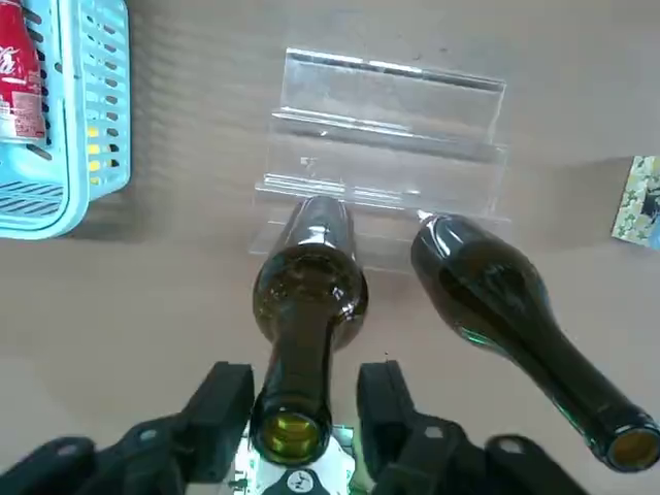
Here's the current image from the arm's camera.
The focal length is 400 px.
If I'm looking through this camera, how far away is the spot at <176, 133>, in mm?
It's about 558 millimetres away.
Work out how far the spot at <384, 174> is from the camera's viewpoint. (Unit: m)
Estimated at 0.573 metres.
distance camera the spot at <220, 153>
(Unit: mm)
About 565 millimetres.
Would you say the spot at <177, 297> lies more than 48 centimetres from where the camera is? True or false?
true
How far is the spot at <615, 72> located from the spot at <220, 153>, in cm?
That's roughly 55.3 centimetres.
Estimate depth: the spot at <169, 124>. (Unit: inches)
Close to 21.8 inches.
